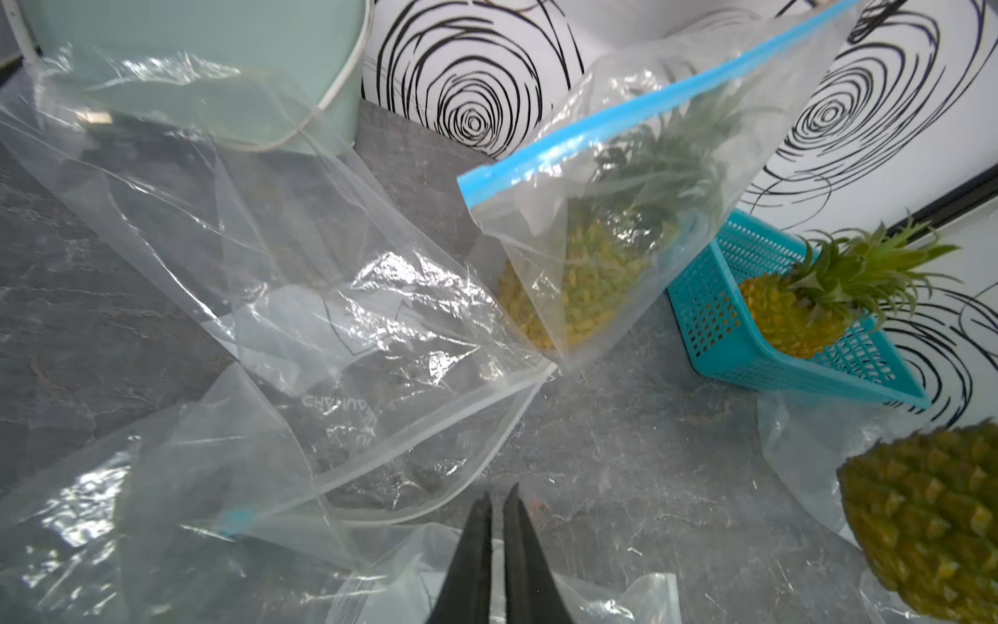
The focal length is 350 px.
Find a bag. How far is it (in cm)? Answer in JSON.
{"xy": [608, 202], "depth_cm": 19.1}
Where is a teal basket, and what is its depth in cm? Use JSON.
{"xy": [725, 345], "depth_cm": 40.5}
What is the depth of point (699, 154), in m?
0.181
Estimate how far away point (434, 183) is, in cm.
43.2
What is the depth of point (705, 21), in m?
0.420
